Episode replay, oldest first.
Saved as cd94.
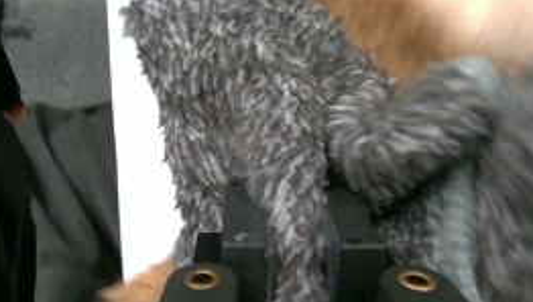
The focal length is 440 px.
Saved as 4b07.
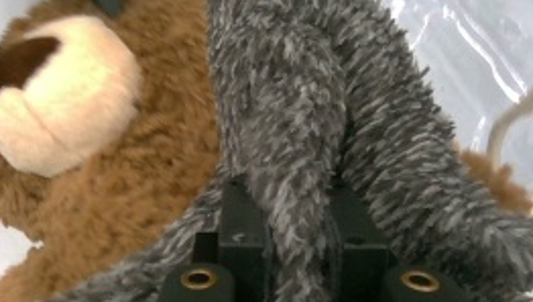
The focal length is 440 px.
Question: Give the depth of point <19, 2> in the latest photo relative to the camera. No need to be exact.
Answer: About 12 inches

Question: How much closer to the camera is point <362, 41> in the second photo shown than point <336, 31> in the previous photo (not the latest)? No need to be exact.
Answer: 1 inch

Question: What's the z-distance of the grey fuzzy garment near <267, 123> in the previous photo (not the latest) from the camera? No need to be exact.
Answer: About 4 inches

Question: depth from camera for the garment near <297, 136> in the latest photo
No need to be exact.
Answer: About 3 inches

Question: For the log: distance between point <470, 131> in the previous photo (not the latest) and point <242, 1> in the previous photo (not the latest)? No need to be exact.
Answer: About 3 inches

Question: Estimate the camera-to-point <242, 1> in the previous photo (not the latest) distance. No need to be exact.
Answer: About 5 inches

